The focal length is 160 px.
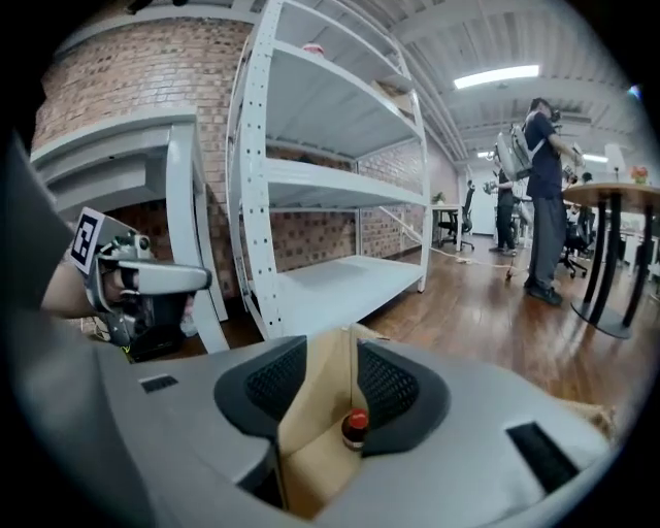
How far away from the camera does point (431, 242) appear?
2.536 meters

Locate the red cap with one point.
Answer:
(356, 423)

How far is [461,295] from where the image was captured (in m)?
0.848

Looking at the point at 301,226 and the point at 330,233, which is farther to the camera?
the point at 330,233

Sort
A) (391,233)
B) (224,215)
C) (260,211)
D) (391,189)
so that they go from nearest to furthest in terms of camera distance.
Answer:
(260,211)
(391,189)
(224,215)
(391,233)

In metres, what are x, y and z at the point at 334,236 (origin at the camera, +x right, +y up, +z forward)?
(0.032, 0.183, 1.207)

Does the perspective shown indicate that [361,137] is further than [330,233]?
No

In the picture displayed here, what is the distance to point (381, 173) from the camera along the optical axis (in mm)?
1475

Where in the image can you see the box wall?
(310, 433)

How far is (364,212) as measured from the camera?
138.1 centimetres

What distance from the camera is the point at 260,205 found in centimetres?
28.3

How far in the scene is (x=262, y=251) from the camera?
30.0 cm

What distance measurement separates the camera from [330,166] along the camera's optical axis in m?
1.089

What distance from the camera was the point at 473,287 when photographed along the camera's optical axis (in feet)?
3.041

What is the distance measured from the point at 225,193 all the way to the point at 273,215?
30.8cm

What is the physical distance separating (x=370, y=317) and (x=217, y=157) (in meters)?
1.203

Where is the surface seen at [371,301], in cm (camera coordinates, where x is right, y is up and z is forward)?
(16.1, -16.4, 58.7)

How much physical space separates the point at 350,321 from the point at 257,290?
0.339 metres

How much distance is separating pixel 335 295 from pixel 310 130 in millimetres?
881
